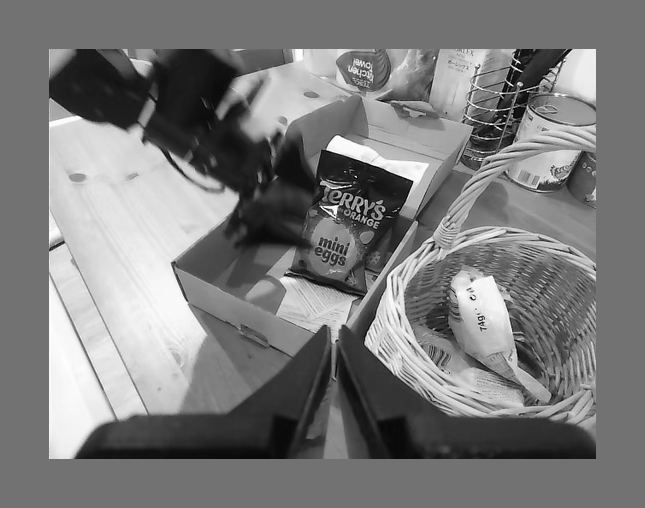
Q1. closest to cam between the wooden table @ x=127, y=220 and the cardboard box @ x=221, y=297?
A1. The cardboard box

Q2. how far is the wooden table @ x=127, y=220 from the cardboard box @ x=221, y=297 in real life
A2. Approximately 25.4 cm

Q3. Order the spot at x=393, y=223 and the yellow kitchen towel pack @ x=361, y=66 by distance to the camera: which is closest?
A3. The spot at x=393, y=223

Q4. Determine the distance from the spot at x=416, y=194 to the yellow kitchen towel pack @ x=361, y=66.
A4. Approximately 41.0 cm

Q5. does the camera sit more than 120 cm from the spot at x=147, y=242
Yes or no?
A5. No

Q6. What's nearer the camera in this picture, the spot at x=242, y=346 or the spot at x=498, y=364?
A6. The spot at x=498, y=364

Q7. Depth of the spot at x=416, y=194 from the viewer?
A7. Approximately 49.5 cm

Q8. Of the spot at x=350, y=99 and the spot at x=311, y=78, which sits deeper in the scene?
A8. The spot at x=311, y=78

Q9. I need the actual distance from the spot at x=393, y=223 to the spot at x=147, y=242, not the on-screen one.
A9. Approximately 31.9 cm

